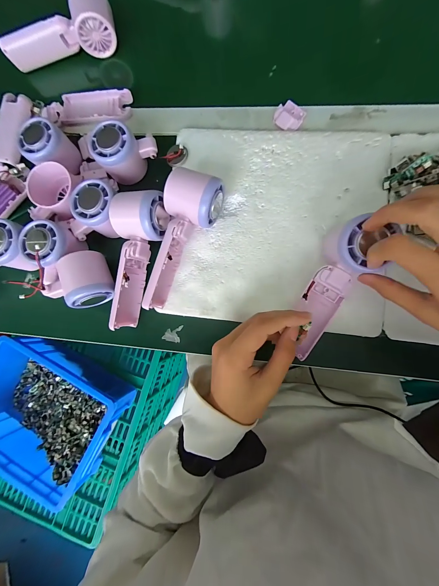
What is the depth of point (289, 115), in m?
0.310
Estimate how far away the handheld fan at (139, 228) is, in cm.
28.4
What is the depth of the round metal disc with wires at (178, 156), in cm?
31.1
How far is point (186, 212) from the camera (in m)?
0.247
